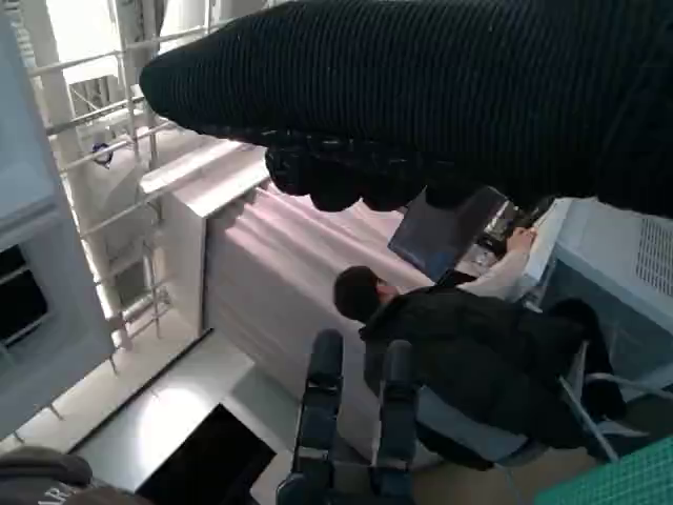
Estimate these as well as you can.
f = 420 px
As far as I can tell, pixel x=464, y=426 is 0.934m from the camera.
Looking through the camera, pixel x=385, y=325 is about 1.121m away.
Looking through the camera, pixel x=477, y=123 is about 0.064m away.
The camera sees pixel x=351, y=105 at a depth of 0.072m.
The segment joining pixel x=480, y=120 and pixel x=460, y=24 has a length of 0.015m.
